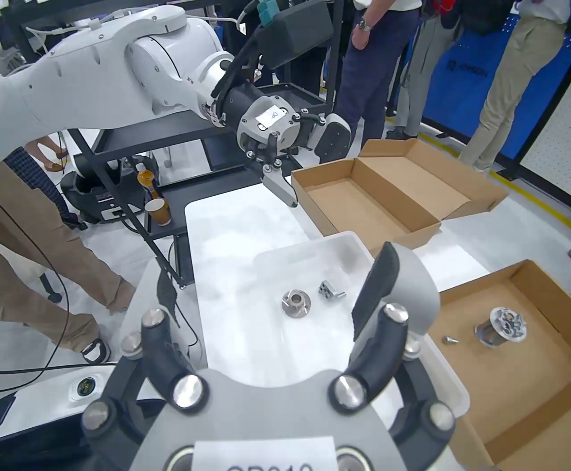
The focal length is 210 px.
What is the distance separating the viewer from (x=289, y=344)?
1.192 ft

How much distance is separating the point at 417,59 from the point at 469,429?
1978 mm

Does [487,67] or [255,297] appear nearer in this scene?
[255,297]

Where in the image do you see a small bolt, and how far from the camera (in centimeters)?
(449, 340), 35.1 centimeters

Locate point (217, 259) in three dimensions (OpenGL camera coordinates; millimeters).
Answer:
(-148, -66, -496)

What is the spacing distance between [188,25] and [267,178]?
22.9 centimetres

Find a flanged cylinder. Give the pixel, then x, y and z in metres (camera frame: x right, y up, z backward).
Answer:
[498,328], at (0.338, -0.150, -0.311)

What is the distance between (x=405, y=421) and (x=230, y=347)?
0.358m

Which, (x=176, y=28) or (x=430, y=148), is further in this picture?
(x=430, y=148)

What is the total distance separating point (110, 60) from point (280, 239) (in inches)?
16.52

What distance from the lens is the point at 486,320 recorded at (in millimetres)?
346

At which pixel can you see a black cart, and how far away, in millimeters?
(147, 133), 689 millimeters

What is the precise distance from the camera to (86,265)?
85.7 cm

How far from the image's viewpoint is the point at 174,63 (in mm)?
242

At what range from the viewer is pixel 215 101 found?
0.819 ft

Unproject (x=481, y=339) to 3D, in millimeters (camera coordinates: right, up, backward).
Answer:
(343, -184, -347)

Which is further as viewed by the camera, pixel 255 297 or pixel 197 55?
pixel 255 297

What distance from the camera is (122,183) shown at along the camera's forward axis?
4.351 feet

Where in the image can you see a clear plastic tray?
[312,245]

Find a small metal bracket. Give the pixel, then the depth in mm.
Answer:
(331, 291), 403 mm

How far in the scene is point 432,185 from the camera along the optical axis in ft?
1.937

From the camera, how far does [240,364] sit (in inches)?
13.76
